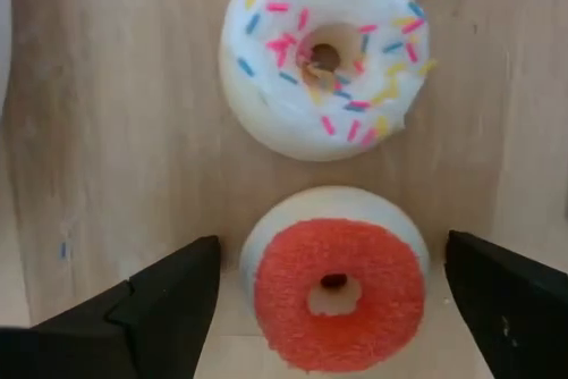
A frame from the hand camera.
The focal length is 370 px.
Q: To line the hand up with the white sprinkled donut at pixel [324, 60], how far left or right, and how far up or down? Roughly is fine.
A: 0 cm left and 5 cm up, then it's aligned.
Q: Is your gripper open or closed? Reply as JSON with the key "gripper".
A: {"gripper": "open"}
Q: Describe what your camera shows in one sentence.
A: Two small donuts, one white with colourful sprinkles and one with a red-orange topping, sit on a light wooden surface, with black gripper fingers on either side of the red-orange one.
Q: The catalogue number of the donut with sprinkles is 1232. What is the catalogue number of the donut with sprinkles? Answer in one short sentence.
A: Its catalogue number is 1232.
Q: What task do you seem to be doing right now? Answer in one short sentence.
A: I seem to be about to pick up the donut with the red-orange topping.
